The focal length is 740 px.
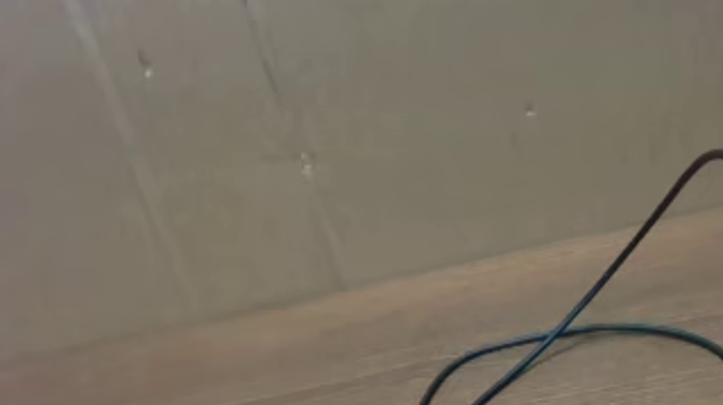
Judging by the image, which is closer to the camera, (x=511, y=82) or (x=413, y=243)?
(x=511, y=82)

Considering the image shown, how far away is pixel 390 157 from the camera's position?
61.9 centimetres

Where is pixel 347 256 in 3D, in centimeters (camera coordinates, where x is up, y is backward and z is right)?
(-4.9, -65.4, -1.0)

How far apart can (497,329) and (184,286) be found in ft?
1.034

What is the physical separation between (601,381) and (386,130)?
0.936 feet

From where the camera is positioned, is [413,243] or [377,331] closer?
[377,331]

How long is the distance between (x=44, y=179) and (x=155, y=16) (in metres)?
0.181

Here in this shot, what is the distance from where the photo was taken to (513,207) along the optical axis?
0.612 m

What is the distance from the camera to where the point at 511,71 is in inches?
22.79

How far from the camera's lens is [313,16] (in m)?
0.595

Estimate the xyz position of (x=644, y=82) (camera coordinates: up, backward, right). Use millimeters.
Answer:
(94, -562, 221)

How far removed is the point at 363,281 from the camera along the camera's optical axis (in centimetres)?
65.8

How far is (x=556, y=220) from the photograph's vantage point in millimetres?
609

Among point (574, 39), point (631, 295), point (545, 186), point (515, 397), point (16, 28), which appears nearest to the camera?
point (515, 397)

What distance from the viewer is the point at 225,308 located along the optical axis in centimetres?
69.3

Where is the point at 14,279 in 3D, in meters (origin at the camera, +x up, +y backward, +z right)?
(-0.074, -0.721, -0.317)

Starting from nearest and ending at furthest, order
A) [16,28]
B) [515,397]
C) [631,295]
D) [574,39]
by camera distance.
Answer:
[515,397] → [631,295] → [574,39] → [16,28]

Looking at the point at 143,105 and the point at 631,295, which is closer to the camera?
the point at 631,295

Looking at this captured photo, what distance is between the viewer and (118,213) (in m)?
0.680

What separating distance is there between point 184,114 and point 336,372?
25.8 centimetres

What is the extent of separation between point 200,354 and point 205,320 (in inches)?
2.86

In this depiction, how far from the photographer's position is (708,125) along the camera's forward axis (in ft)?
1.845

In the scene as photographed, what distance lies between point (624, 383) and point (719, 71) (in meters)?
0.283
